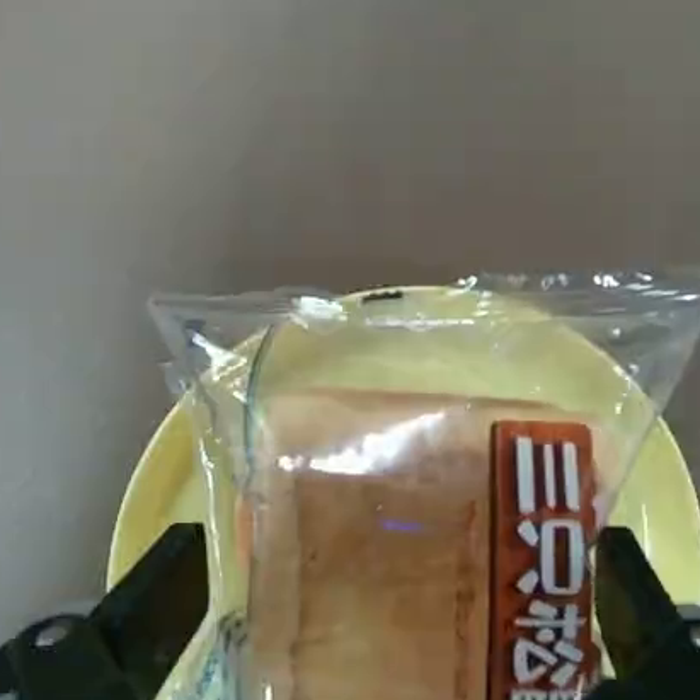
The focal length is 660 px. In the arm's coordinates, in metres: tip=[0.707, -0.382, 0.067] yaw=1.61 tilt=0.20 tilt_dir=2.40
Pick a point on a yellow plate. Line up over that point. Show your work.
Yellow plate: pixel (167, 489)
Going straight down, the gripper lands at: (405, 535)
Error right in the picture ~ -0.070 m
Error up in the picture ~ 0.000 m
Picture right, in the arm's axes = (cos(yaw), sin(yaw)) = (cos(1.61), sin(1.61)) = (-0.039, 0.999)
Picture up, in the arm's axes = (-sin(yaw), cos(yaw)) = (-0.999, -0.039)
Move = error right * picture right + error up * picture up = -0.070 * (-0.039, 0.999) + 0.000 * (-0.999, -0.039) = (0.003, -0.070) m
Target = tip + move = (0.707, -0.382) + (0.003, -0.070) = (0.710, -0.452) m
Distance to move = sqrt(0.003**2 + (-0.070)**2) = 0.070 m
Already lined up (within 0.02 m)? 0.070 >= 0.02, so no
